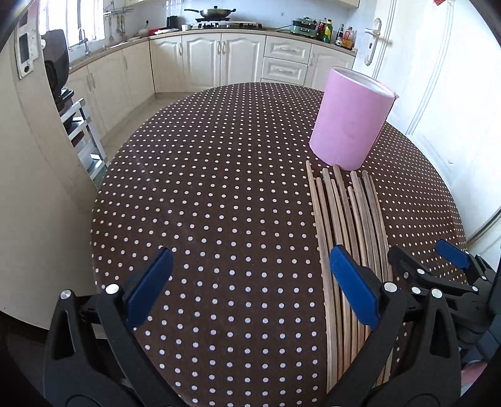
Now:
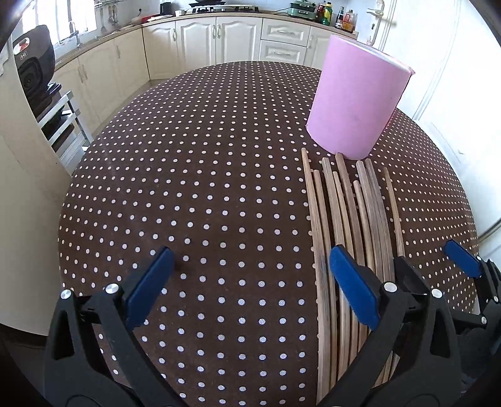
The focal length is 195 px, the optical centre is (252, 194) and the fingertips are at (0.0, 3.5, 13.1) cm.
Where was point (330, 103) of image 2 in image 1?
[329, 124]
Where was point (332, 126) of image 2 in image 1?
[330, 143]
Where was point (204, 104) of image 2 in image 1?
[215, 122]
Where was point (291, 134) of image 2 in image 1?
[297, 150]
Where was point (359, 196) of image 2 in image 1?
[353, 200]
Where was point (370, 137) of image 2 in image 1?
[362, 152]
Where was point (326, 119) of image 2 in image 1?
[326, 137]
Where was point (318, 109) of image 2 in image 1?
[319, 129]
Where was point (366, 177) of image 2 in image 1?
[358, 185]
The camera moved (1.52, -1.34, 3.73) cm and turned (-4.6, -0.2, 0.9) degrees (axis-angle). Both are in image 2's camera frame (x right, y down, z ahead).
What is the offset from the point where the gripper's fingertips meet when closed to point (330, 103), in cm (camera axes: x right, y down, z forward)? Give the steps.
Same point in image 1: (329, 124)
Lens distortion: too large to triangulate
Depth ≈ 14.5 cm
Right of the camera ≈ 6.7 cm
Down from the camera ≈ -7.8 cm
From the fingertips = (right, down, depth) - fingertips = (6.7, -7.8, 14.5) - (0.0, 3.5, 13.1) = (6.7, -11.3, 1.4) cm
Would the fingertips close on that exact spot? no
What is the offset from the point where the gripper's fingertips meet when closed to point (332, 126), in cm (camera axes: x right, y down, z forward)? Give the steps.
Same point in image 1: (330, 143)
Lens distortion: too large to triangulate
Depth ≈ 15.8 cm
Right of the camera ≈ 7.2 cm
Down from the camera ≈ -6.1 cm
From the fingertips = (right, down, depth) - fingertips = (7.2, -6.1, 15.8) - (0.0, 3.5, 13.1) = (7.2, -9.6, 2.7) cm
Would the fingertips close on that exact spot? no
